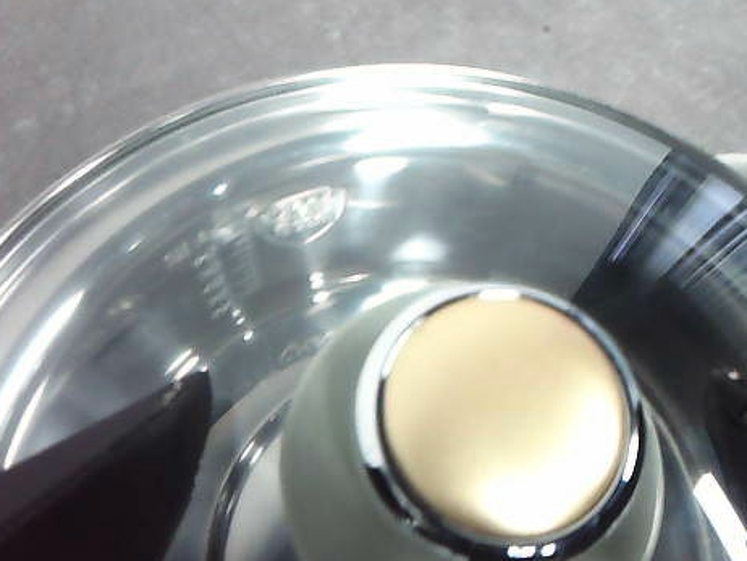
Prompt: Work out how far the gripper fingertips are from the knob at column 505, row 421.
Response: Around 1.9 cm to the knob at column 505, row 421.

